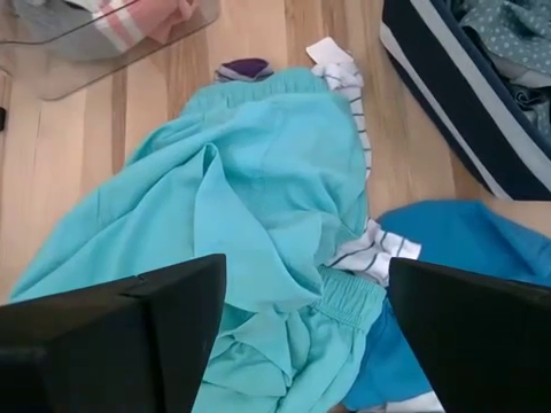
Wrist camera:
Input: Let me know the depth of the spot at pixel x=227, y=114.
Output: Maybe 32.8 centimetres.
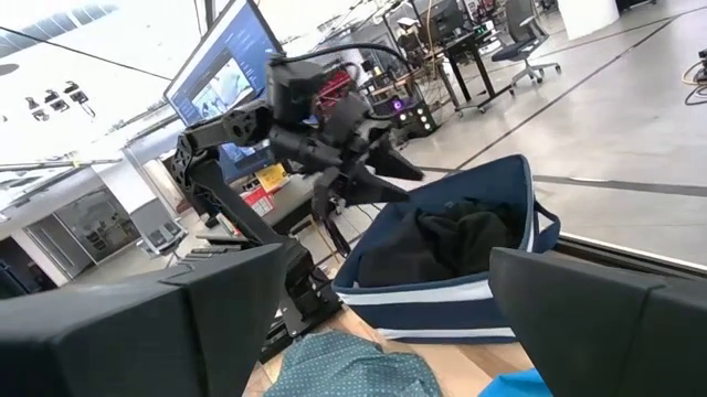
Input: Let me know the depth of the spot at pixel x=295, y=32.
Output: Maybe 465.3 centimetres.
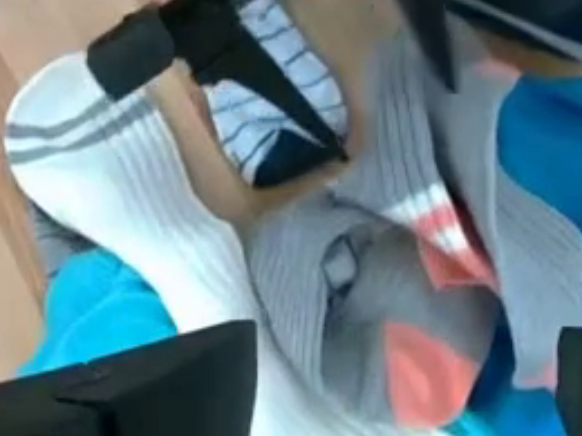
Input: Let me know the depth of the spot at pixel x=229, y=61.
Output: Maybe 29.0 centimetres.
